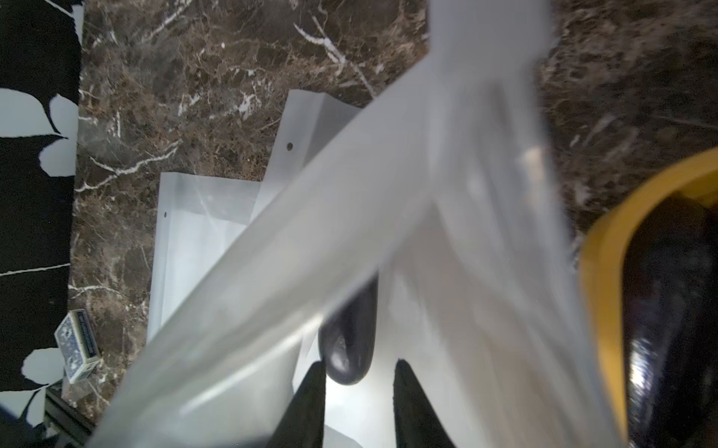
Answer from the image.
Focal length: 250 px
Q: Say the depth of the point at (564, 150). [centimetres]
A: The camera is 17.4 centimetres from the point at (564, 150).
Q: Find the distance between the point at (405, 409) and the camera. [centimetres]
A: Somewhere near 7.1 centimetres.
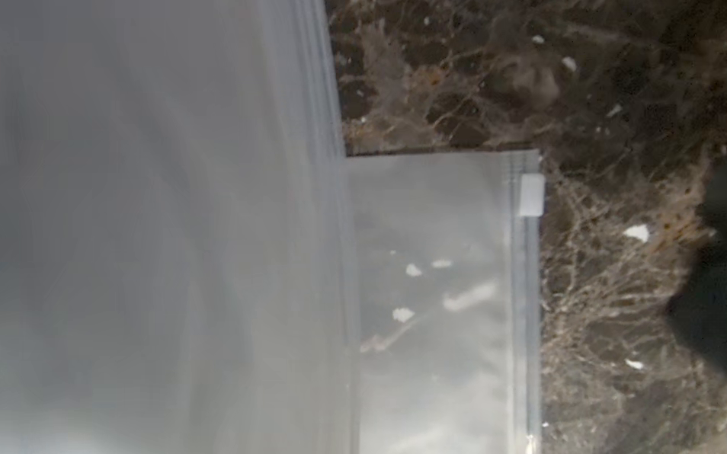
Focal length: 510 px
Q: Say the depth of the point at (469, 344). [centimetres]
A: The camera is 16.3 centimetres from the point at (469, 344).
Q: Find the distance between the point at (507, 123) and the camera. [centimetres]
A: Somewhere near 16.8 centimetres.
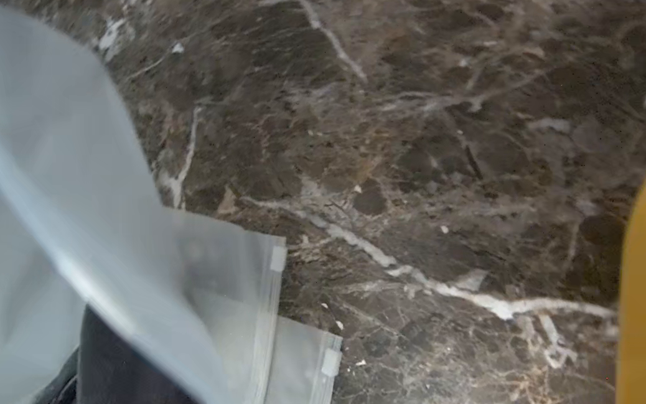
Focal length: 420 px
Q: Say the depth of the point at (627, 259). [centimetres]
A: The camera is 10.7 centimetres from the point at (627, 259).
Q: Find the distance between the point at (613, 175) and the camera. [centimetres]
A: Somewhere near 17.3 centimetres.
